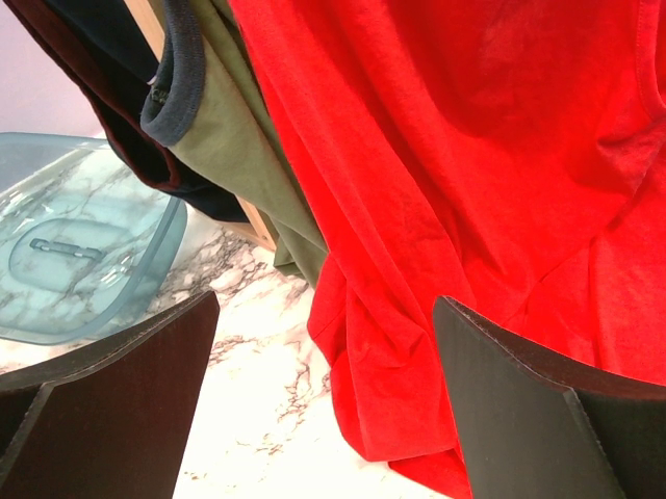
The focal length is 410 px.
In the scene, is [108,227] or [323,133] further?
[108,227]

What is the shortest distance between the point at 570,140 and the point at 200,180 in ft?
1.046

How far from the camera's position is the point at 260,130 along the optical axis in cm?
25.5

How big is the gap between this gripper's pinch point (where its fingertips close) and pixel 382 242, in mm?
140

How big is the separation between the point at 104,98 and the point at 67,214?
0.338m

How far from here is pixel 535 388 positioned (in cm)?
7.0

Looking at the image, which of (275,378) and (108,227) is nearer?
(275,378)

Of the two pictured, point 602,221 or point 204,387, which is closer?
point 602,221

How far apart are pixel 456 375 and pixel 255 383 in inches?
12.86

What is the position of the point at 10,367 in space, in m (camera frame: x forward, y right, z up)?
(0.456, -0.368, -0.128)

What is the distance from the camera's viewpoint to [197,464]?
37.9 centimetres

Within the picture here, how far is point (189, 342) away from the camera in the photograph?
0.128 meters

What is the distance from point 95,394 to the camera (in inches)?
3.14

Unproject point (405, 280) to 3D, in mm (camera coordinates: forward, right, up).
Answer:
(296, 50, -19)

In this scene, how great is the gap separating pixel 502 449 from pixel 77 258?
0.568 metres

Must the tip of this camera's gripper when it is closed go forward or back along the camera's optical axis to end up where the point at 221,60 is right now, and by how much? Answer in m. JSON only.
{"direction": "forward", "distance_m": 0.088}

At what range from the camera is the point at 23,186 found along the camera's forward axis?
1.955ft

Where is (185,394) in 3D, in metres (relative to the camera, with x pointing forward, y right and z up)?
(0.124, -0.046, -0.043)

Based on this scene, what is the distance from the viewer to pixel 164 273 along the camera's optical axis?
0.473m

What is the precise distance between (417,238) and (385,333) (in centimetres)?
7.6

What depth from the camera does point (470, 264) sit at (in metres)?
0.352

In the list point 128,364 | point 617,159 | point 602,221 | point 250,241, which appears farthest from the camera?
point 250,241

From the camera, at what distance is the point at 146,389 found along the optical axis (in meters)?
0.100

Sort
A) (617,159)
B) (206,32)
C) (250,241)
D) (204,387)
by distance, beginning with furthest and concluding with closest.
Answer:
(250,241) > (204,387) > (617,159) > (206,32)

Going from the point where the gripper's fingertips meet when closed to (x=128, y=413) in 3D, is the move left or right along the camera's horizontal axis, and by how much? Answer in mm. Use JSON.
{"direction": "left", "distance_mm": 41}

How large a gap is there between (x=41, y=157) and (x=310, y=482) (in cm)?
57.1

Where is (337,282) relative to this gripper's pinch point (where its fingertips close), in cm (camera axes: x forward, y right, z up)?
(18.1, 0.8, -0.4)
